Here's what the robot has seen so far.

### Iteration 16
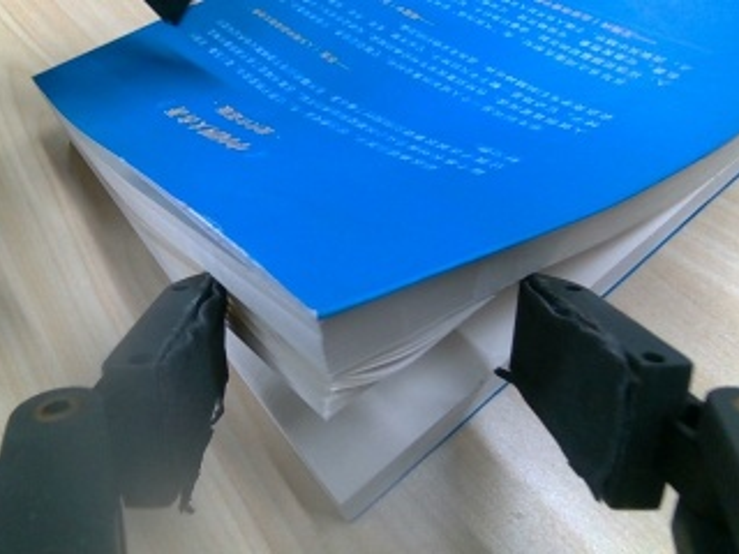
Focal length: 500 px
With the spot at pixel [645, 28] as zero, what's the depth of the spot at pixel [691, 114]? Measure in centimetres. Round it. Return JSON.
{"value_cm": -3}

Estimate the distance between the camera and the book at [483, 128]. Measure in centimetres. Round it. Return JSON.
{"value_cm": 11}


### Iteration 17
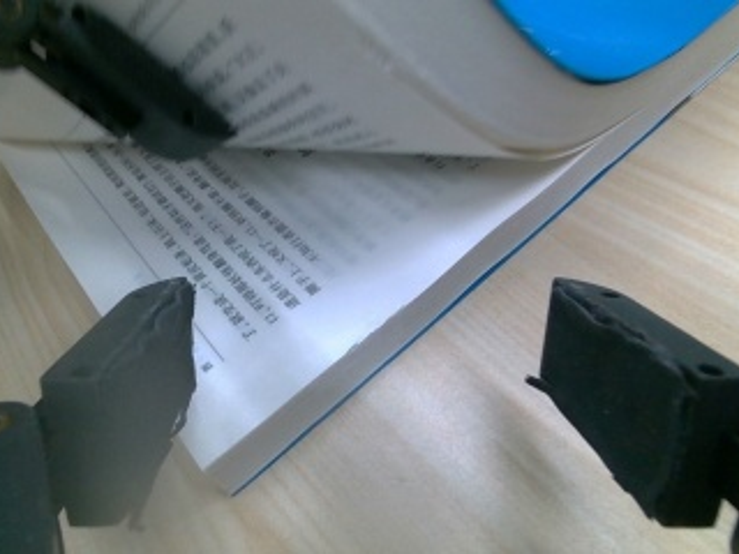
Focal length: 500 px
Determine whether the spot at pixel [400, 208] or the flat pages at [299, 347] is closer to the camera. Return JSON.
{"value": "flat pages at [299, 347]"}

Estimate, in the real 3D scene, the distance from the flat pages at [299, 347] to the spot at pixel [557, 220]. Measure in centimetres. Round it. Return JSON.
{"value_cm": 9}

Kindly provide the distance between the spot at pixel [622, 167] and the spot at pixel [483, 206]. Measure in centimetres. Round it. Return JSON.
{"value_cm": 6}


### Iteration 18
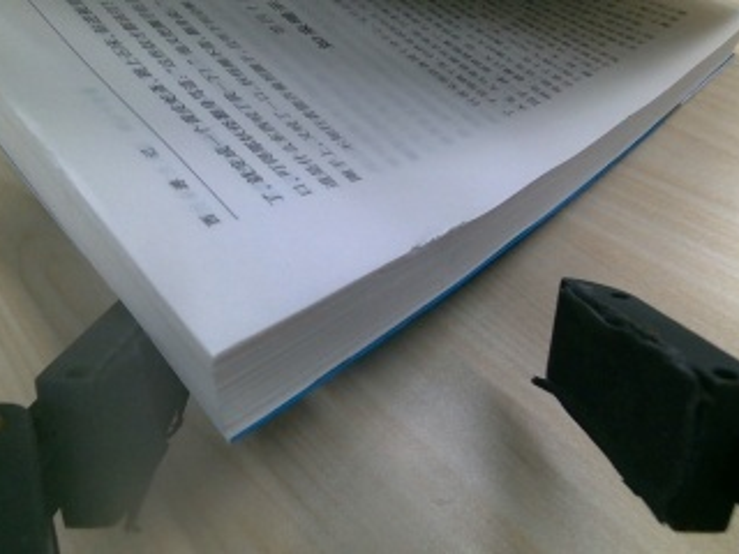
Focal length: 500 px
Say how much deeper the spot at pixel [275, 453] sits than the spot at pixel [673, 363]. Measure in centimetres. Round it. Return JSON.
{"value_cm": 4}

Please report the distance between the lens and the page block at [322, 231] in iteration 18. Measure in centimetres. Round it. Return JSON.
{"value_cm": 10}

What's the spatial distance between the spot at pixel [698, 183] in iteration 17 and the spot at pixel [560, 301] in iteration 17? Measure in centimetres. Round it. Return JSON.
{"value_cm": 10}

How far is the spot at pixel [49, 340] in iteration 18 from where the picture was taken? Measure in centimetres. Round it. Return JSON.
{"value_cm": 13}

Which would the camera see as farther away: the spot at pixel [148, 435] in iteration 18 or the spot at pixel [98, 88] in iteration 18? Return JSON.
{"value": "spot at pixel [98, 88] in iteration 18"}

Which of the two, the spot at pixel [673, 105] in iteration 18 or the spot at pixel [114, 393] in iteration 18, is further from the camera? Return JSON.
{"value": "spot at pixel [673, 105] in iteration 18"}

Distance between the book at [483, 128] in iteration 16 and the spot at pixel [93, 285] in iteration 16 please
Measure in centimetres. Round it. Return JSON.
{"value_cm": 12}

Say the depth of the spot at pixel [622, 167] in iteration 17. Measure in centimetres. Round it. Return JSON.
{"value_cm": 17}

